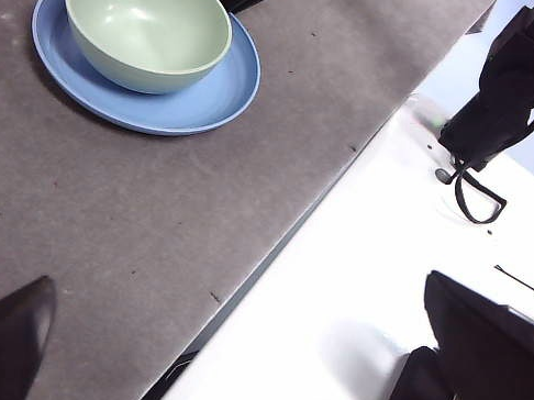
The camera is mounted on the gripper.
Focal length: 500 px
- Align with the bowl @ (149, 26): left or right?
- To bring the tool in line with the bowl @ (149, 26), nudge it left.
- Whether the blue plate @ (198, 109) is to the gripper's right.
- No
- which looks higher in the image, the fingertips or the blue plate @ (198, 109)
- The blue plate @ (198, 109) is higher in the image.
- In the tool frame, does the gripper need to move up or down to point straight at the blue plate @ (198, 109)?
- To aim directly at the blue plate @ (198, 109), the end effector must shift, in its own frame, down.
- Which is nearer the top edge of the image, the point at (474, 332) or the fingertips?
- The fingertips are nearer the top of the image than the point at (474, 332).
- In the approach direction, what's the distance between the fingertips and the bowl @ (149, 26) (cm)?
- Counting only the direction the gripper points, the bowl @ (149, 26) is ahead of the jaw tips by 38.2 cm.
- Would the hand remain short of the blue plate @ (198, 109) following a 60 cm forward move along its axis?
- No
